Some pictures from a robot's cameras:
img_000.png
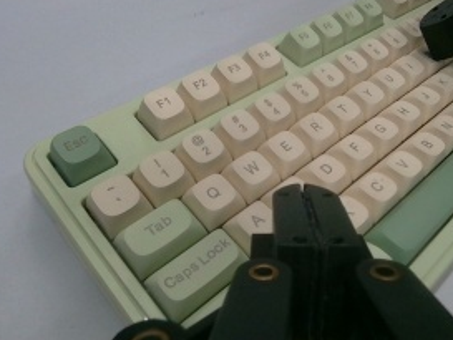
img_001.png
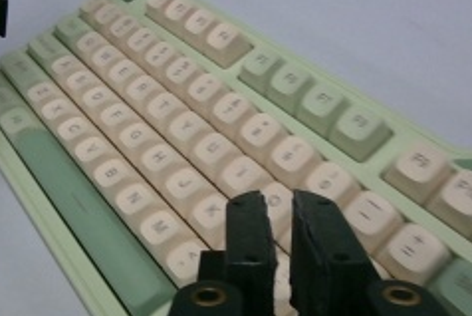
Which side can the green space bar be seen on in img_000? Right.
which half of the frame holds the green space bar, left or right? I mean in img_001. Left.
